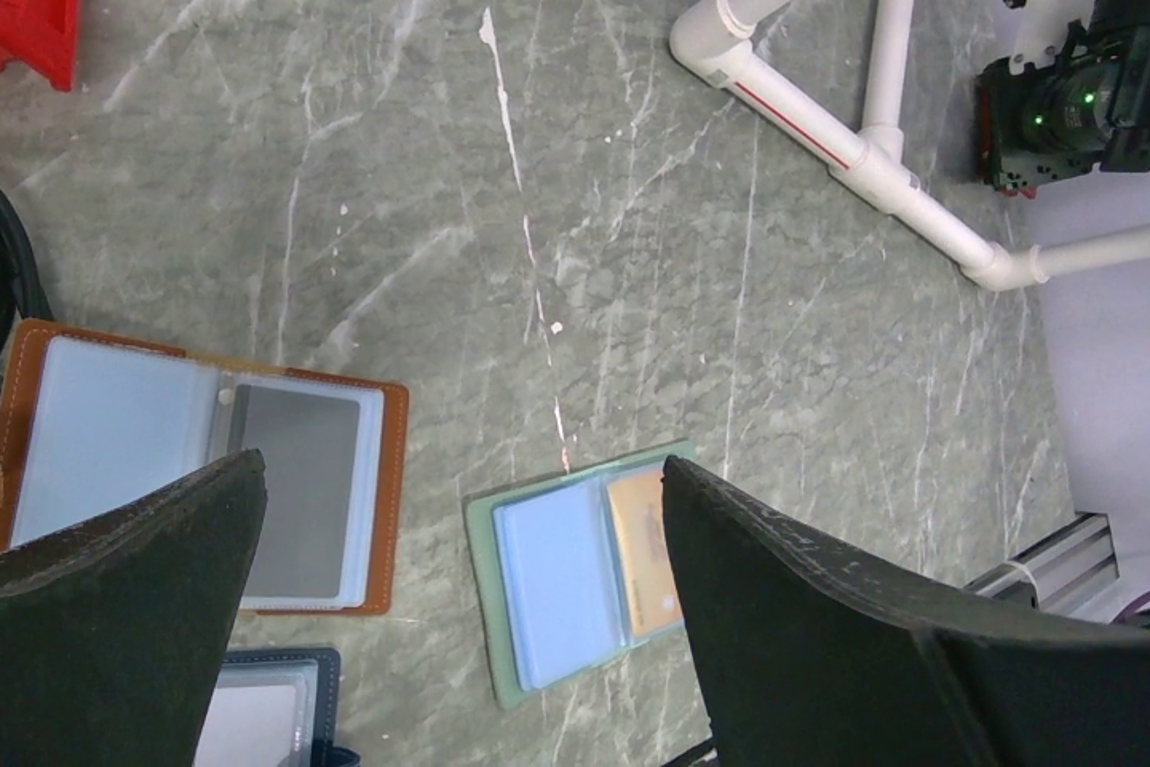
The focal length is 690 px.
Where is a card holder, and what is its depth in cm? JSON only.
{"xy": [572, 590], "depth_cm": 35.7}
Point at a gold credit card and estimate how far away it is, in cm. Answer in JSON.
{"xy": [633, 491], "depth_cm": 38.4}
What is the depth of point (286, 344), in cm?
30.3
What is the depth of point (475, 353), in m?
0.350
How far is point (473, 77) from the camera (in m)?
0.362
